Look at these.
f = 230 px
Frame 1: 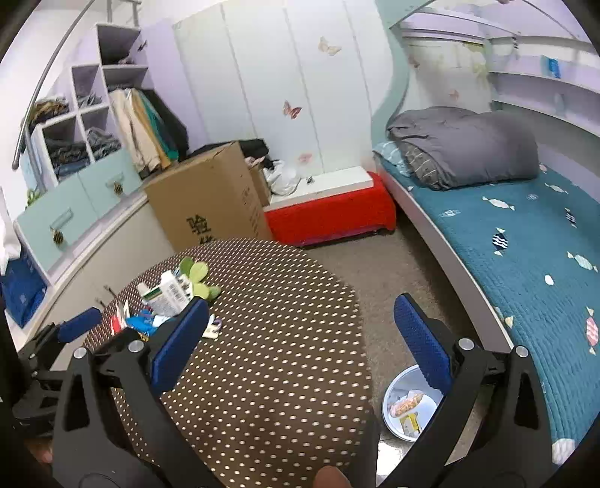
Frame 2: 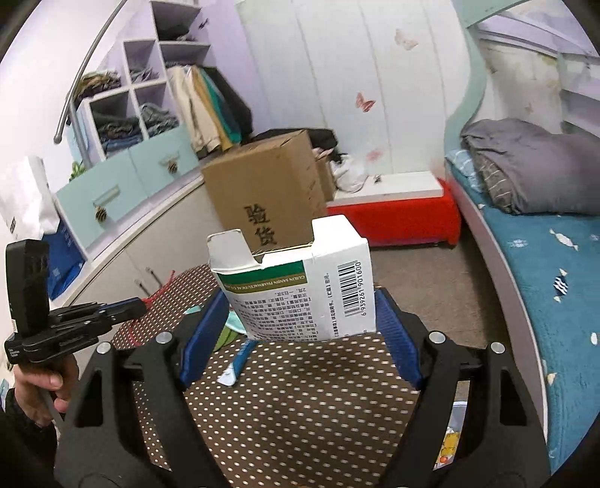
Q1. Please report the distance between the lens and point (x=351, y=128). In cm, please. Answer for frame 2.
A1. Close to 136.3 cm.

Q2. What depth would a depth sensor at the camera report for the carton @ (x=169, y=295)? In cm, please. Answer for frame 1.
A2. About 29.6 cm from the camera.

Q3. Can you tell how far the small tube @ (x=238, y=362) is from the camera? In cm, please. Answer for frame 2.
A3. The small tube @ (x=238, y=362) sits about 25.3 cm away.

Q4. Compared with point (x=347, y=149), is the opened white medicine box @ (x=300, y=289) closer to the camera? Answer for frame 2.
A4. Yes.

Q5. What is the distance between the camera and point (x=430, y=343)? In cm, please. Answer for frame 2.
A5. 6.7 cm.

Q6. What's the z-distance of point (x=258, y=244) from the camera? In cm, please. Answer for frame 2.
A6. Estimated at 113.7 cm.

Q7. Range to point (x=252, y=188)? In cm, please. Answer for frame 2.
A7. Close to 96.3 cm.

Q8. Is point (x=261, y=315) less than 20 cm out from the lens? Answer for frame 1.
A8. No.

